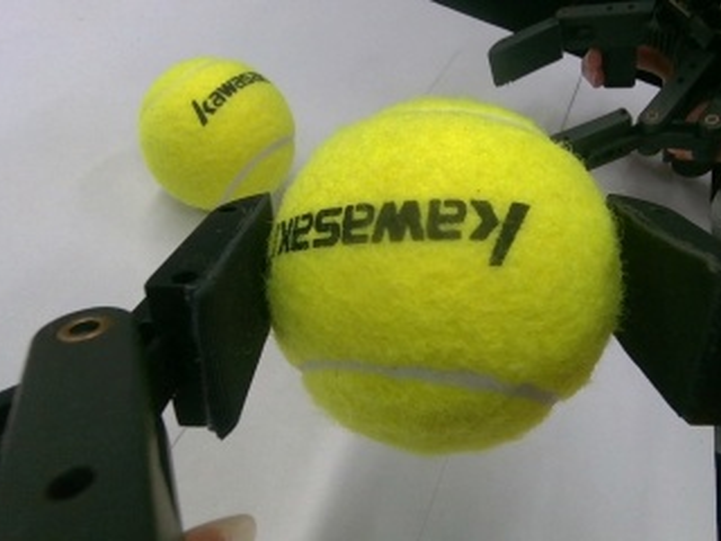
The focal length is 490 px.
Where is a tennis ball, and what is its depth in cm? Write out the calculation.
Position in the image: (217, 129)
Opposite edges: (143, 152), (287, 107)
Apparent size = sqrt((287 - 143)^2 + (152 - 107)^2) = 151 px
Physical size ≈ 6.1 cm
Distance from the camera = focal length * physical size / apparent size = 490 * 6.1 / 151 = 19.8 cm
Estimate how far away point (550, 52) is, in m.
0.275
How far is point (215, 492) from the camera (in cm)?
16.5
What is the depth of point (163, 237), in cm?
22.0
